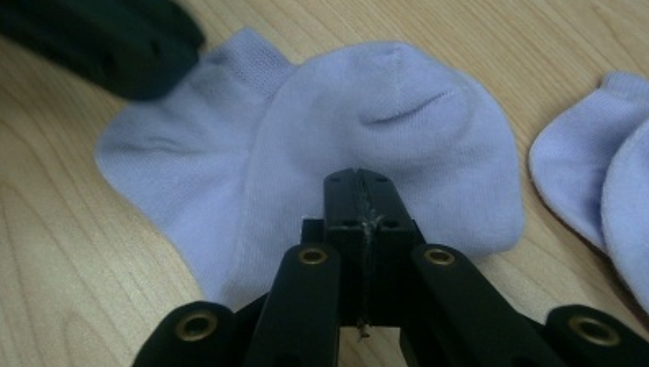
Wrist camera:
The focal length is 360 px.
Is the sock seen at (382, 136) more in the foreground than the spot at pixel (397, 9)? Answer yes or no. Yes.
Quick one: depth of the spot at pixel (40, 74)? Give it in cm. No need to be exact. About 13cm.
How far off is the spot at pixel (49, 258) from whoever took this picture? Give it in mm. About 106mm.
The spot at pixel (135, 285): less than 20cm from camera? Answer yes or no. Yes.
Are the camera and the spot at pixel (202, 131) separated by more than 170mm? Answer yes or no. No.
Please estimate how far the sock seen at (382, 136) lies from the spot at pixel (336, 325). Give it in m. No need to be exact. About 0.07m.
